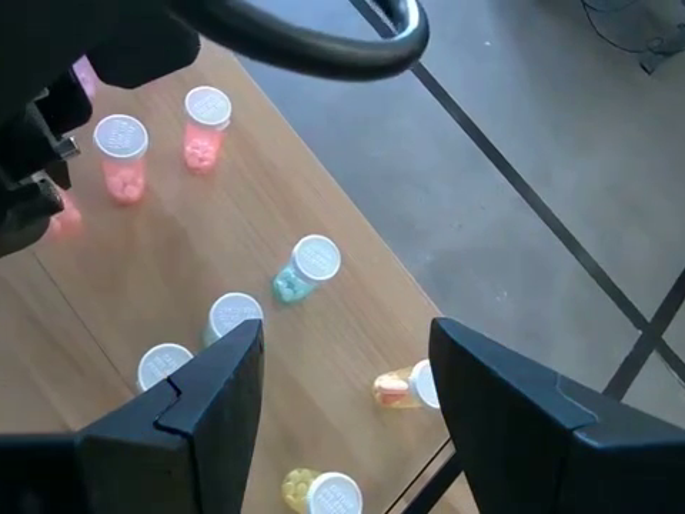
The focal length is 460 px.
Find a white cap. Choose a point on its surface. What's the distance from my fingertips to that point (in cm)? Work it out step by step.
Where the fingertips would meet: at (354, 336), depth ~ 10.9 cm
White cap: at (122, 134), depth ~ 24.3 cm
Forward = object depth - fingertip depth = 24.3 - 10.9 = 13.4 cm
Right of the fingertips ~ -11.0 cm
Down from the fingertips ~ -8.3 cm
Total distance = sqrt(forward**2 + right**2 + down**2) = sqrt(13.4**2 + (-11.0)**2 + (-8.3)**2) = 19.2 cm
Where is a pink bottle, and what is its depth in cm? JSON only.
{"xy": [207, 104], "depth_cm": 26.6}
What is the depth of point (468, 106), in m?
1.856
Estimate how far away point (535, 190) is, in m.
1.816
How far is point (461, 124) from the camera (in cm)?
181.0
